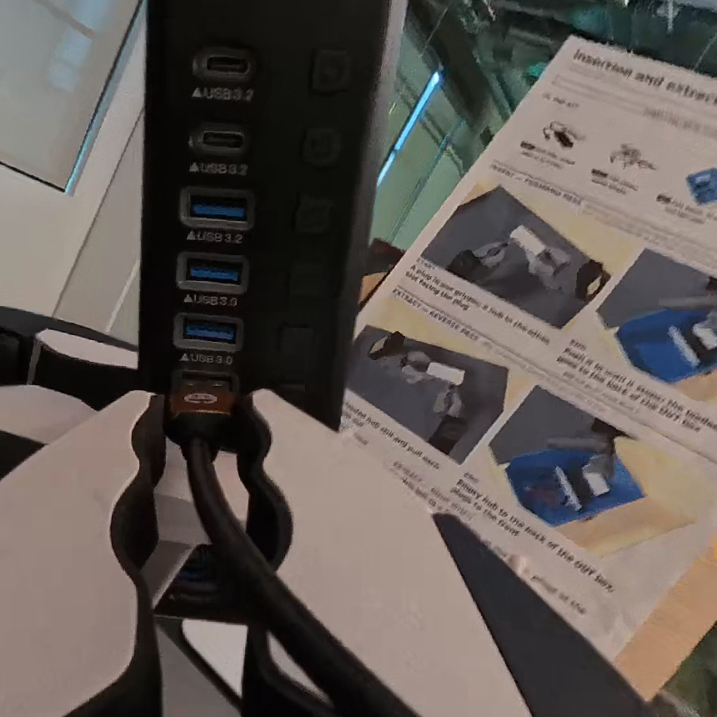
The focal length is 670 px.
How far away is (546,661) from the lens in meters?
0.076

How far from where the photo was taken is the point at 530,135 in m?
0.590

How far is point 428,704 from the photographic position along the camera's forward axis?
2.70 inches

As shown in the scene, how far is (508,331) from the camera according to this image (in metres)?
0.536

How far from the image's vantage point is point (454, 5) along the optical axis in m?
4.458

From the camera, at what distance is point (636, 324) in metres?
0.518
